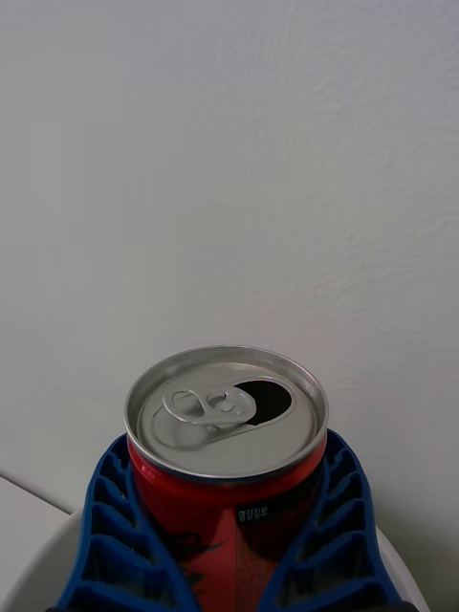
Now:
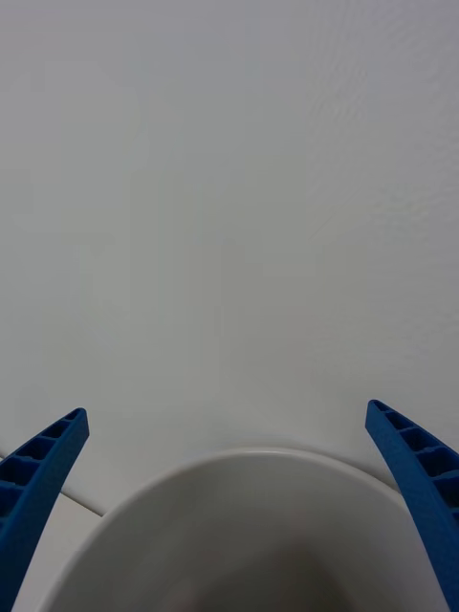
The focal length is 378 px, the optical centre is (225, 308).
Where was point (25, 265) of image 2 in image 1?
out of view
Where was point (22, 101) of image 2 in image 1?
out of view
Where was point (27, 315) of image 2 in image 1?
out of view
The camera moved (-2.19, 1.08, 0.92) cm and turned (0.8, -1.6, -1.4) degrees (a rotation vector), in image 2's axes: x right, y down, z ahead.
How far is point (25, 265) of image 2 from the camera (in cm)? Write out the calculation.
Same point in image 1: out of view, so can't triangulate
Estimated depth ≈ 32.1 cm
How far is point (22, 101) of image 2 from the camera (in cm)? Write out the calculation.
Same point in image 1: out of view, so can't triangulate
Estimated depth ≈ 25.0 cm
